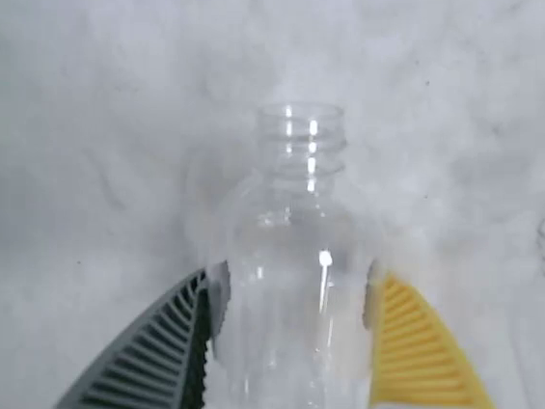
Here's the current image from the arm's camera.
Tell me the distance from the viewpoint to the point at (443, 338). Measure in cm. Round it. About 10 cm.
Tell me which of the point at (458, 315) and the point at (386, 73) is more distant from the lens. The point at (458, 315).
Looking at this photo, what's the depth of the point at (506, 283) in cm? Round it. About 13 cm.
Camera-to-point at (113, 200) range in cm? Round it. About 12 cm.
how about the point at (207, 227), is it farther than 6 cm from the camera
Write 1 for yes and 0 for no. 1
